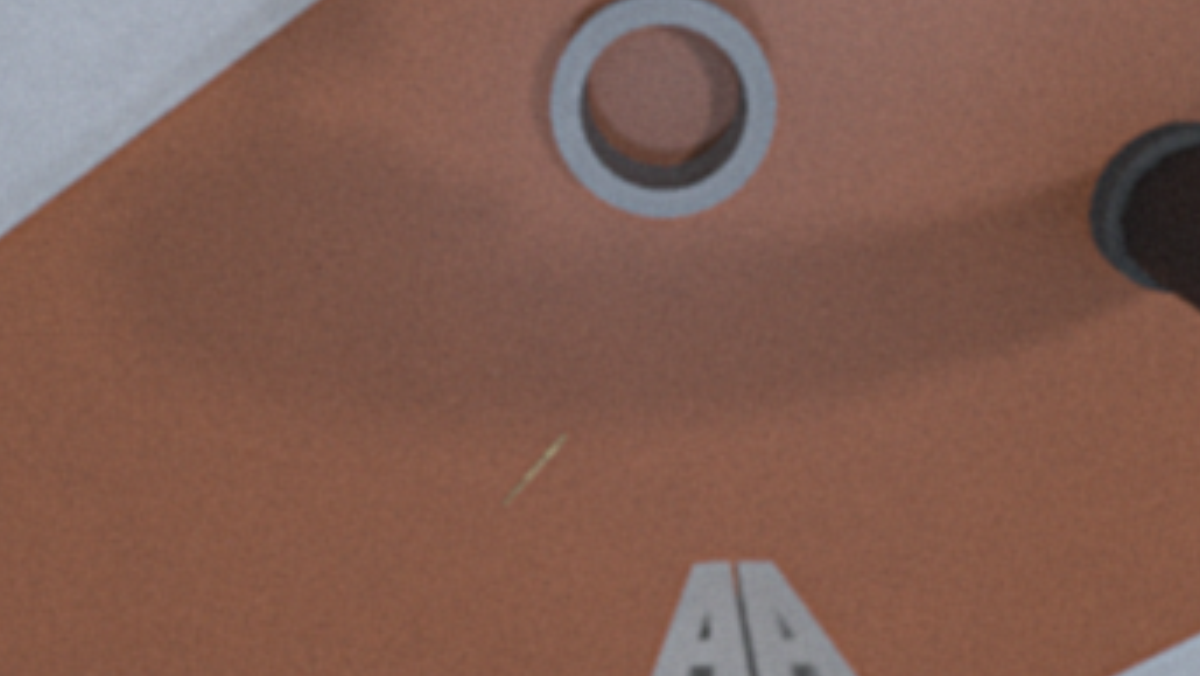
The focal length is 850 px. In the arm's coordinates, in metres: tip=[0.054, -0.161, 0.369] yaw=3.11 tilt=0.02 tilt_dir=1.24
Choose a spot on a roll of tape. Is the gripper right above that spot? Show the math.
Roll of tape: pixel (683, 176)
Spot straight below the gripper: (676, 105)
Gap right in the image ≈ 0.003 m
Gap up in the image ≈ -0.030 m
Image right, in the arm's axes = (cos(yaw), sin(yaw)) = (cos(3.11), sin(3.11)) = (-1.000, 0.032)
Image up, in the arm's axes = (-sin(yaw), cos(yaw)) = (-0.032, -1.000)
Move = gap right × image right + gap up × image up = 0.003 × (-1.000, 0.032) + (-0.030) × (-0.032, -1.000) = (-0.002, 0.030) m
Target = tip + move = (0.054, -0.161) + (-0.002, 0.030) = (0.052, -0.131) m
Length of the move = √((-0.002)² + 0.030²) = 0.030 m
Lined up (within 0.02 m)? 0.030 ≥ 0.02, so no
